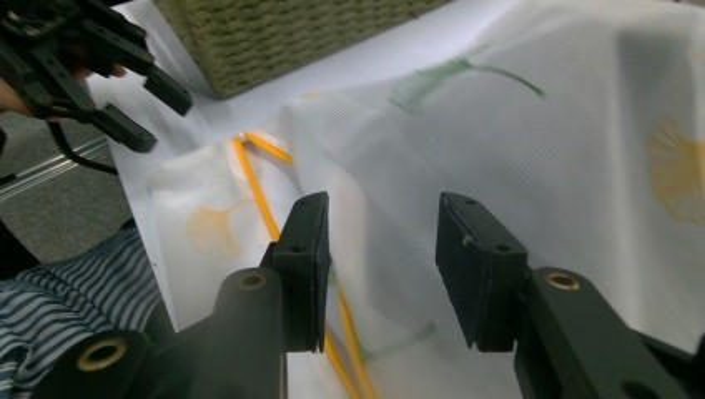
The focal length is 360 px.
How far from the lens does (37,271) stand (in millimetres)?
365

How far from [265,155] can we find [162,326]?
0.586 feet

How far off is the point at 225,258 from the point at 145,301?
139 mm

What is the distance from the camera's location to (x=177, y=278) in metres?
0.251

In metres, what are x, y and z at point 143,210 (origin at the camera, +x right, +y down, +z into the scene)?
(-0.165, 0.009, 0.285)

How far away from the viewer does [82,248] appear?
40.40 inches

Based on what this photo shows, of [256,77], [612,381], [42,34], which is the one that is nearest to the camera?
[612,381]

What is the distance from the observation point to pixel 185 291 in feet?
0.806

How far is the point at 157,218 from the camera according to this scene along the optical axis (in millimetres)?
280

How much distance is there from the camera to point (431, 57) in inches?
14.82

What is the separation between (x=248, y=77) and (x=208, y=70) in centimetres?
3.7

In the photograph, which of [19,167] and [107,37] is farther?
[19,167]

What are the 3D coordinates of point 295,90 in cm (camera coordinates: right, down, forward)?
(-5.7, -10.7, 35.8)

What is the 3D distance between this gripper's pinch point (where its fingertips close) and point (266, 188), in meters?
0.195

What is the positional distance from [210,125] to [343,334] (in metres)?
0.229

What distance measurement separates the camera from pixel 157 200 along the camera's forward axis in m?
0.290

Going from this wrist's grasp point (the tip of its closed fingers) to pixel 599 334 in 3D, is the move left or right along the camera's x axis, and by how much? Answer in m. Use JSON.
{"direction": "right", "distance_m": 0.027}

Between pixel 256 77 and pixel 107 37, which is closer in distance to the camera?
pixel 107 37

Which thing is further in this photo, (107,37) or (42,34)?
(107,37)

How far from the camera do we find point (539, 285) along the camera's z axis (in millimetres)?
64

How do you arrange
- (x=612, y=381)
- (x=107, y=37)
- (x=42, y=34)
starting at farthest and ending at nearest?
1. (x=107, y=37)
2. (x=42, y=34)
3. (x=612, y=381)

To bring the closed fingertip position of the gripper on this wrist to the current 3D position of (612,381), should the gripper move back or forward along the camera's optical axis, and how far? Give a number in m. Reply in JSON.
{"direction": "back", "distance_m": 0.067}

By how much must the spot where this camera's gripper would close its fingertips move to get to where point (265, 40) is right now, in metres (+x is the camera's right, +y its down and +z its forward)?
(-0.090, -0.154, 0.223)

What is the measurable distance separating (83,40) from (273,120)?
15.1cm

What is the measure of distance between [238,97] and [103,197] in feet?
3.343

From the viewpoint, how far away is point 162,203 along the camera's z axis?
0.288 m

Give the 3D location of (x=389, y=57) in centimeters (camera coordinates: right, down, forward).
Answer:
(4.0, -14.9, 38.0)
